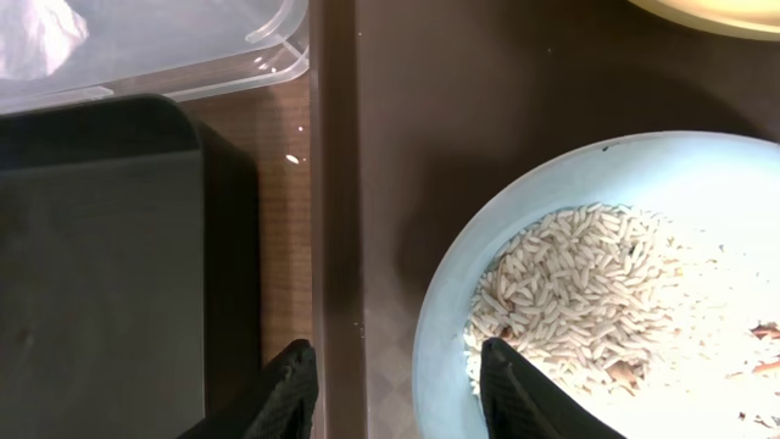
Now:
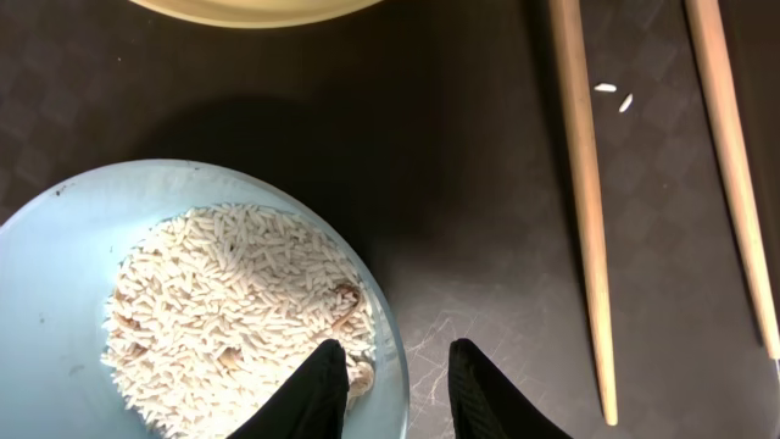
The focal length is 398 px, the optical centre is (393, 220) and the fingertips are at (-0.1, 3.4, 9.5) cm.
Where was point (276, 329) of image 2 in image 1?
[686, 356]
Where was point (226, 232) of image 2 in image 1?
[635, 236]
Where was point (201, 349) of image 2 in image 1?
[585, 353]
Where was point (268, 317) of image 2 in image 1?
[678, 340]
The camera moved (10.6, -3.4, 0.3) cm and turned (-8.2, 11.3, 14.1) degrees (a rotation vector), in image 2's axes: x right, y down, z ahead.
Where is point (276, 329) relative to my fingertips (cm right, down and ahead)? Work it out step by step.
In image 1: (686, 356)
Lens distortion: small
Without the rotation = (686, 356) rotated by (8.2, -11.3, -14.1) degrees = (588, 228)
Parallax in x = 588 - 276 = 312 px
Pixels from centre = 588 - 393 = 195 px
Depth = (focal length · move right - pixels from centre · move ahead) / parallax = (398 · 10.6 - 195 · 0.3) / 312 = (4218.8 - 58.5) / 312 = 4160.3 / 312 = 13.3 cm
Right of the camera = (x - centre x) · depth / focal length = (276 - 393) · 13.3 / 398 = -3.9 cm
Down from the camera = (y - centre y) · depth / focal length = (329 - 220) · 13.3 / 398 = 3.6 cm
From the fingertips = (right, down, depth) - fingertips = (-3.9, 3.6, 13.3) - (-0.1, 3.4, 9.5) = (-3.8, 0.2, 3.8) cm
Would closing now pinch that exact spot? no
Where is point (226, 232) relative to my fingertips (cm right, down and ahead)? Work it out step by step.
In image 1: (635, 236)
Lens distortion: small
Without the rotation = (635, 236) rotated by (8.2, -11.3, -14.1) degrees = (531, 135)
Parallax in x = 531 - 226 = 305 px
Pixels from centre = 531 - 393 = 138 px
Depth = (focal length · move right - pixels from centre · move ahead) / parallax = (398 · 10.6 - 138 · 0.3) / 305 = (4218.8 - 41.4) / 305 = 4177.4 / 305 = 13.7 cm
Right of the camera = (x - centre x) · depth / focal length = (226 - 393) · 13.7 / 398 = -5.7 cm
Down from the camera = (y - centre y) · depth / focal length = (232 - 220) · 13.7 / 398 = 0.4 cm
From the fingertips = (right, down, depth) - fingertips = (-5.7, 0.4, 13.7) - (-0.1, 3.4, 9.5) = (-5.6, -3.0, 4.2) cm
Would closing now pinch that exact spot? no
